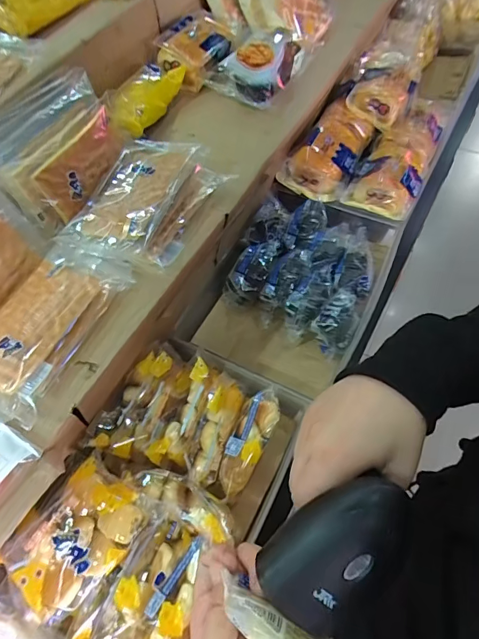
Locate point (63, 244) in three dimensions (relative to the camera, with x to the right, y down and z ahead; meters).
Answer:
(-0.180, -0.077, 0.429)

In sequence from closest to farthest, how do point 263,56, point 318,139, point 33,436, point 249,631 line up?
point 249,631 → point 33,436 → point 263,56 → point 318,139

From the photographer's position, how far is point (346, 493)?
236 mm

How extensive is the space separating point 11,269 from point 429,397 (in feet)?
1.264

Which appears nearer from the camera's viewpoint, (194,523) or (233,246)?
(194,523)

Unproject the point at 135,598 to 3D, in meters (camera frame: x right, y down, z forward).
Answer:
(-0.091, 0.244, 0.366)

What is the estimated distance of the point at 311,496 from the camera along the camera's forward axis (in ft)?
0.799

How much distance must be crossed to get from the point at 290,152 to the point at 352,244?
163mm

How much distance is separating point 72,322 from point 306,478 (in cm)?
24.3

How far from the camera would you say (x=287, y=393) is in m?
0.469

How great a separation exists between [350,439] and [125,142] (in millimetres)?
423

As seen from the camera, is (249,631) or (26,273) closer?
(249,631)

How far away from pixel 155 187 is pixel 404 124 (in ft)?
1.423

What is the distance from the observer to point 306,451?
0.873ft

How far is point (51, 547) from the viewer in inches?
14.24

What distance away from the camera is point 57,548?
36.1cm

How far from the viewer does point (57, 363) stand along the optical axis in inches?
14.43

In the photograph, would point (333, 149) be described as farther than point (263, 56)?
Yes

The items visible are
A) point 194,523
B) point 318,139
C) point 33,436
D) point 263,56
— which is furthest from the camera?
point 318,139

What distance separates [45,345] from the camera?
0.361m

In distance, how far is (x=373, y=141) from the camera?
0.661 meters

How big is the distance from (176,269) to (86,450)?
0.688ft

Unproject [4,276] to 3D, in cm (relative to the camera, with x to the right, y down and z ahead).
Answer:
(-22.7, -4.2, 40.4)
